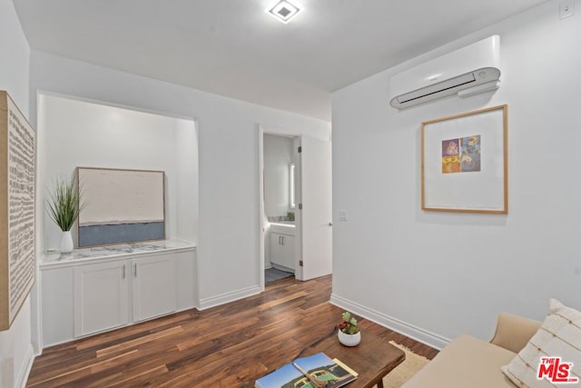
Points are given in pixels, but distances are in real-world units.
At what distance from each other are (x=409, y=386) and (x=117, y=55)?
320 cm

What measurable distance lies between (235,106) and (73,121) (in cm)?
181

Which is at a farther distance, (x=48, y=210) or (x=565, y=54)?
(x=48, y=210)

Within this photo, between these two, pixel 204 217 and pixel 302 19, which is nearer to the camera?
pixel 302 19

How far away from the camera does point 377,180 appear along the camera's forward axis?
113 inches

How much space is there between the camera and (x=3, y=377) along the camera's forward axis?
147 cm

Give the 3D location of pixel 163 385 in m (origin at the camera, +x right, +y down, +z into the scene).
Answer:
(-0.89, 1.34, 1.96)

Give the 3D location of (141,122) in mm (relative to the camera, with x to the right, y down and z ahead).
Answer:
(-1932, -928, 3623)

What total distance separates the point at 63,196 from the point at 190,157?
1354mm

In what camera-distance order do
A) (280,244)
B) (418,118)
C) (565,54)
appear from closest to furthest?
(565,54)
(418,118)
(280,244)

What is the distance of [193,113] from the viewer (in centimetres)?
324

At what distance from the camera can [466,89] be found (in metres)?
2.13

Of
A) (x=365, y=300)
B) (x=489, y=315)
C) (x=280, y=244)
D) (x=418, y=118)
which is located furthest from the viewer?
(x=280, y=244)

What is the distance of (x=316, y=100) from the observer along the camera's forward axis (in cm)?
362

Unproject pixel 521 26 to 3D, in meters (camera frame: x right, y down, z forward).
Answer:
(1.59, -1.15, 1.93)

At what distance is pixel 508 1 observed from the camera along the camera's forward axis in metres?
1.81

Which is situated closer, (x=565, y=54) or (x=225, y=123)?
(x=565, y=54)

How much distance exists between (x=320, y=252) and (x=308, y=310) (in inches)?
52.8

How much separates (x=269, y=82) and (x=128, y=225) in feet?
7.96

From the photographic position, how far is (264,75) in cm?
288

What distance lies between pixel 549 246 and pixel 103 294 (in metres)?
3.67

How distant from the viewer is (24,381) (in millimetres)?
1995

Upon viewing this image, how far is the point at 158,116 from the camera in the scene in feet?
12.3
